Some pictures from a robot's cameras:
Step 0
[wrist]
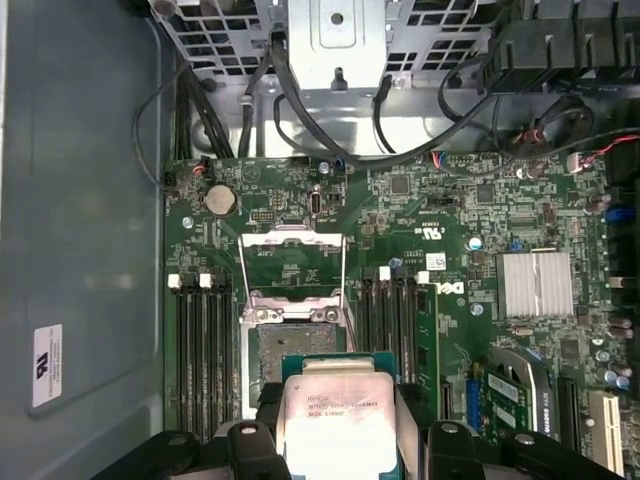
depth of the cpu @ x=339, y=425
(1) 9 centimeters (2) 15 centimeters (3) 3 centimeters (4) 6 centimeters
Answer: (2)
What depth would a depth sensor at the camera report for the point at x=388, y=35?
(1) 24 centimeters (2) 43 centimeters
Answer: (1)
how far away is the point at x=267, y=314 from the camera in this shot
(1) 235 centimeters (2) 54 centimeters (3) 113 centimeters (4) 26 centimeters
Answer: (4)
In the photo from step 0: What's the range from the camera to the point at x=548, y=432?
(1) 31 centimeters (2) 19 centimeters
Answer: (2)
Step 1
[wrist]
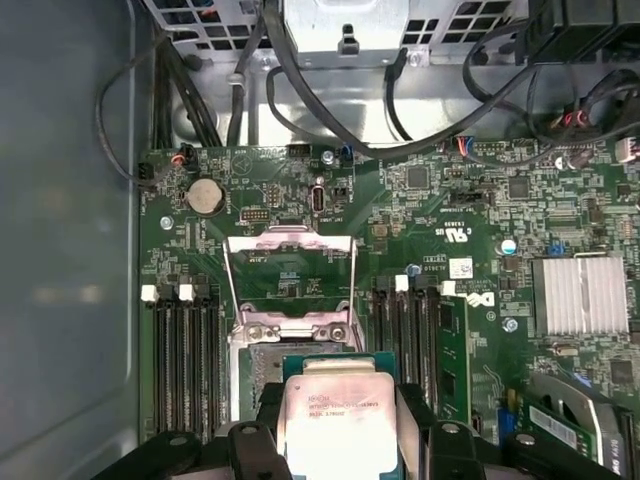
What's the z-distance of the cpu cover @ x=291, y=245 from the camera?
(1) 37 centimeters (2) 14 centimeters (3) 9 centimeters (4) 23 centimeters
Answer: (4)
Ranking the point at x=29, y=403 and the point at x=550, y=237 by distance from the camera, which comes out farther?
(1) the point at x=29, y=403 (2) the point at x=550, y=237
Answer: (2)
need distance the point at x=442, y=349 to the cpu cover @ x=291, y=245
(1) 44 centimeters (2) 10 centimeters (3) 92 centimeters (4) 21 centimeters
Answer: (2)
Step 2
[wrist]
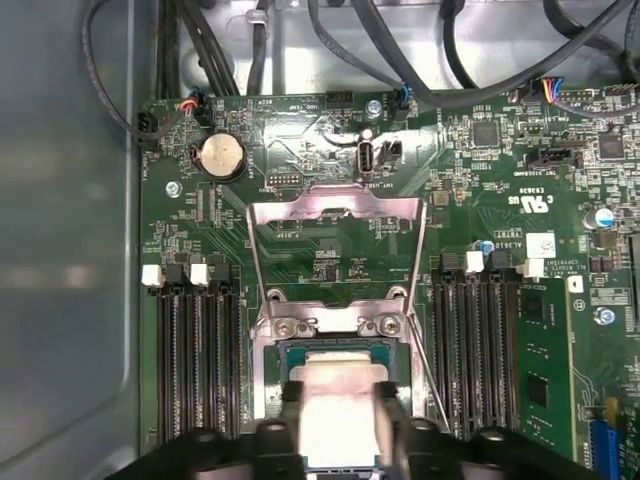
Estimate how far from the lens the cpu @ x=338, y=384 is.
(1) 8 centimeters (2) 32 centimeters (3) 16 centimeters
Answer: (3)
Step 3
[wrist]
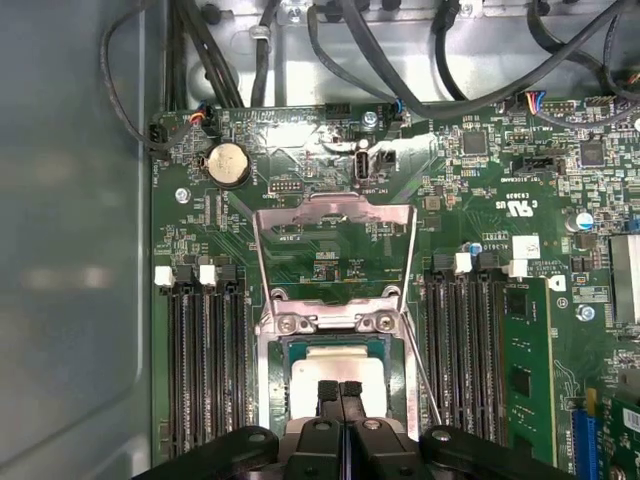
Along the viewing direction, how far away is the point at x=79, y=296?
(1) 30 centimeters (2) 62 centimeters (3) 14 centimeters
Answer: (3)
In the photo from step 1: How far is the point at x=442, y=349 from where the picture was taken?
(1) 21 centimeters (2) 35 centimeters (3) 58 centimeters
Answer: (1)
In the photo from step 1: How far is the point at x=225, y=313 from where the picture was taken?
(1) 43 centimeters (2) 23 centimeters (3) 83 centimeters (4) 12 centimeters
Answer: (2)
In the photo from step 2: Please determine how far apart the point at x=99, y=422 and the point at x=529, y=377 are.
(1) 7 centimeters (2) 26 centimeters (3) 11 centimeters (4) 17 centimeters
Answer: (4)
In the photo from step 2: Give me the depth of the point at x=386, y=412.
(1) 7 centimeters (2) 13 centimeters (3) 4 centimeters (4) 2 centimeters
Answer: (2)
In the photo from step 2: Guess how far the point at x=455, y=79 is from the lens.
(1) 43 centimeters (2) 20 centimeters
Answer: (2)
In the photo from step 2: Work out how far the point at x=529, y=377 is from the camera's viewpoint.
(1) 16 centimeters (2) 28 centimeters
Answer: (1)
